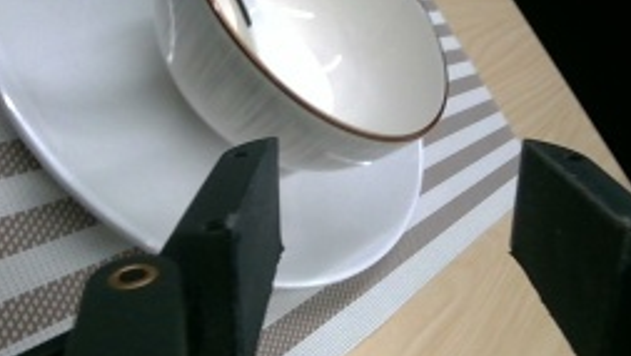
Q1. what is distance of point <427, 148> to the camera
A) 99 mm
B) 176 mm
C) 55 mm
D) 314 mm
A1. D

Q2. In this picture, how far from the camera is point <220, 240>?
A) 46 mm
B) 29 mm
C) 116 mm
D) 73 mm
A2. D

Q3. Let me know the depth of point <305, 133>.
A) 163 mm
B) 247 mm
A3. A

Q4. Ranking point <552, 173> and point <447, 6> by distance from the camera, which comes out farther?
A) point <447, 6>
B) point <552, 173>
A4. A

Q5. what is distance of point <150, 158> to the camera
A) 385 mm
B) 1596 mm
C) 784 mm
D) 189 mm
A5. D

